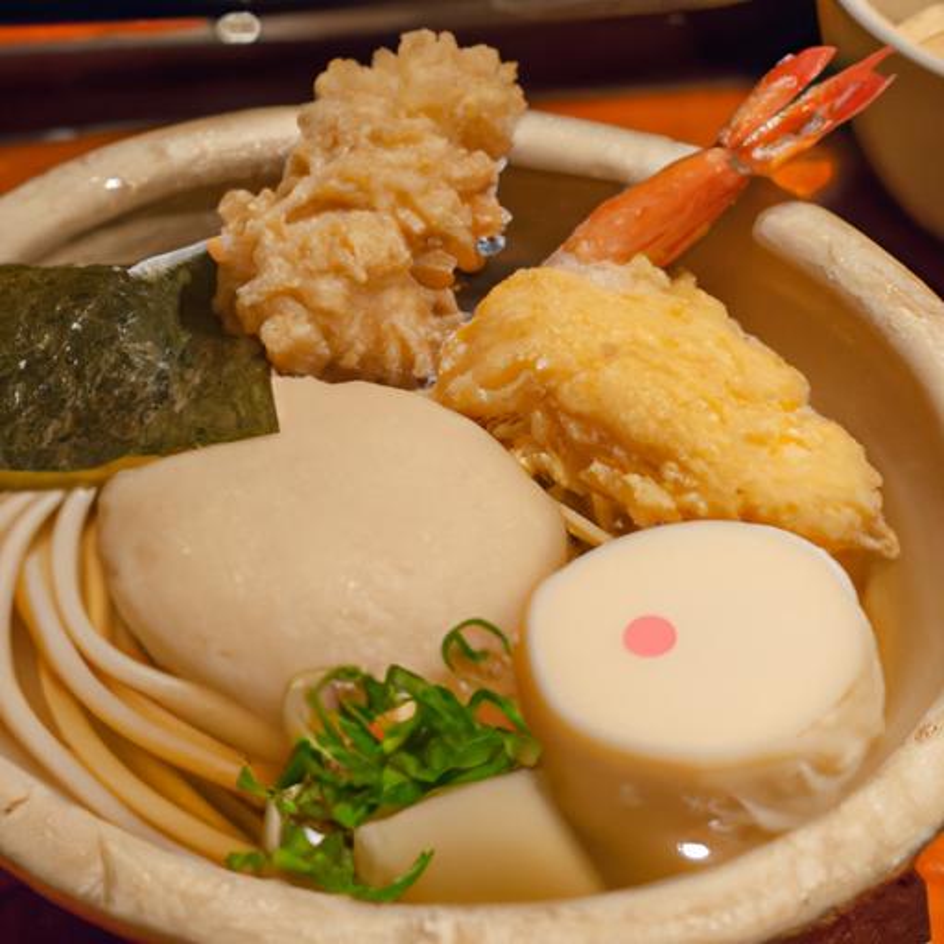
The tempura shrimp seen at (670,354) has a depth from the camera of 361 mm.
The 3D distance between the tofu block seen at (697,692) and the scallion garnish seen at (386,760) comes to 54 mm.
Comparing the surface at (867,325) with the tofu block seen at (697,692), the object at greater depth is the surface at (867,325).
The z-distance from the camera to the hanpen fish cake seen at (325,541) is 338 mm.
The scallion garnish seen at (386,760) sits 309 mm from the camera.
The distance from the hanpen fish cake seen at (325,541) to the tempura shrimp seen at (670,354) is 79 mm.
